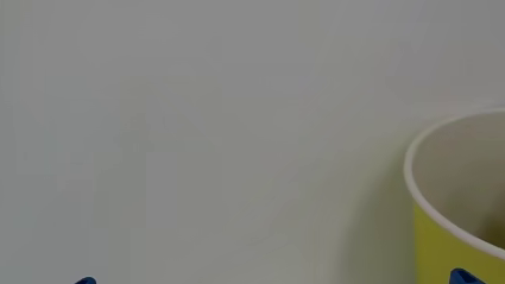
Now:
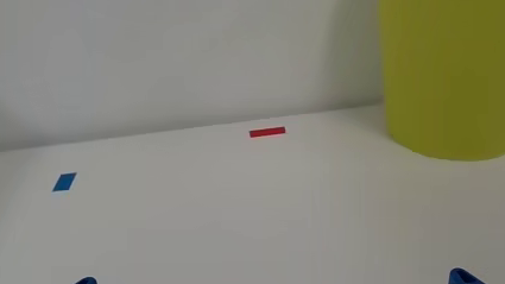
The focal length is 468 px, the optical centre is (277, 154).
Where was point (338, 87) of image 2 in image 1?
out of view
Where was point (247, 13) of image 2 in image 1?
[240, 246]
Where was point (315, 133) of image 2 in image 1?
out of view
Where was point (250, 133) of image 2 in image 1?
out of view
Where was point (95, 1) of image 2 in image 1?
[31, 261]
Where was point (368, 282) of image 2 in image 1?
out of view
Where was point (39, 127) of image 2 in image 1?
out of view
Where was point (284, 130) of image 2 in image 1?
out of view
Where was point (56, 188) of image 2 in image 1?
out of view
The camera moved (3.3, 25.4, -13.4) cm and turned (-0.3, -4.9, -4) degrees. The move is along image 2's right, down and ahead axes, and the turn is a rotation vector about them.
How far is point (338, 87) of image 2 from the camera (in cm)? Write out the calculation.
Match in image 1: out of view, so can't triangulate
Depth: about 63.1 cm
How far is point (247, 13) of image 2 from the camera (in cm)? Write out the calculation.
Match in image 1: (240, 246)
Lens distortion: small
With the camera's turn undone = (240, 246) rotated by (0.3, 4.9, 4) degrees = (274, 242)
Shift in y = 242 - 13 = 229 px
Pixels from centre = 242 - 154 = 88 px
Depth = (focal length * move down - pixels from centre * move ahead) / shift = (468 * 25.4 - 88 * (-13.4)) / 229 = (11887.2 - (-1179.2)) / 229 = 13066.4 / 229 = 57.1 cm
